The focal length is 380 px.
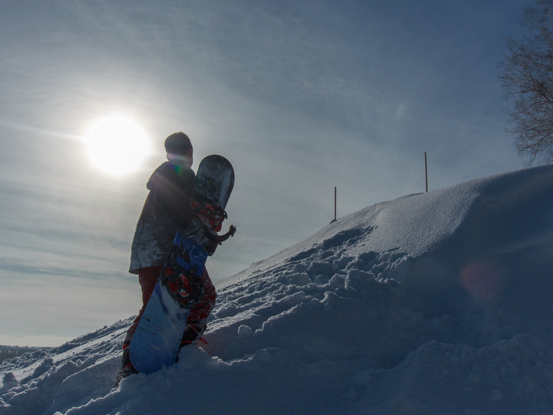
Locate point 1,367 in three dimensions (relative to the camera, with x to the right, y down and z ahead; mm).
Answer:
(-4798, 2786, 6576)

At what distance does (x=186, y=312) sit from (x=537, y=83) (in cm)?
1748

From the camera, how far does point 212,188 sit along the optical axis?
3.14 metres

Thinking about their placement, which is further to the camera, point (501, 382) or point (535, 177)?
point (535, 177)

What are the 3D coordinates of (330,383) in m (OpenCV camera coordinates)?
(0.34, 1.09, 2.36)

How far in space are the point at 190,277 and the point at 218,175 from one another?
887mm

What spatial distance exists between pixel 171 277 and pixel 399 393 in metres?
1.69

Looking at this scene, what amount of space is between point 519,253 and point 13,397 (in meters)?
4.62

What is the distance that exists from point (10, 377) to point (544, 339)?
203 inches

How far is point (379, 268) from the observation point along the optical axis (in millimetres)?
3908

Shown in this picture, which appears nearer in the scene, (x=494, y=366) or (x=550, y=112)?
(x=494, y=366)

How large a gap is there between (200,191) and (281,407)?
1.71m

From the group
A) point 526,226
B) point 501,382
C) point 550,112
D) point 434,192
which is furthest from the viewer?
point 550,112

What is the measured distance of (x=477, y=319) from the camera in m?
2.88

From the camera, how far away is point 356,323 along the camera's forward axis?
2942 millimetres

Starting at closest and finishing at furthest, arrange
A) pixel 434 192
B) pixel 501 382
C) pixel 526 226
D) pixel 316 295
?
1. pixel 501 382
2. pixel 316 295
3. pixel 526 226
4. pixel 434 192

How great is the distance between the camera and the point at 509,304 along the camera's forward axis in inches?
118

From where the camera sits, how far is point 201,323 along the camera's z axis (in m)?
2.89

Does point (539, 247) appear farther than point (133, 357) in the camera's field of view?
Yes

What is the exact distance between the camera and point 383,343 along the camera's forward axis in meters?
2.76

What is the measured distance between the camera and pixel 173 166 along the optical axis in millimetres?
3110

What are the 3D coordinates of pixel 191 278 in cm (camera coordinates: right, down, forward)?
(-64, 53, 283)

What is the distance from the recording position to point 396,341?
2.78m
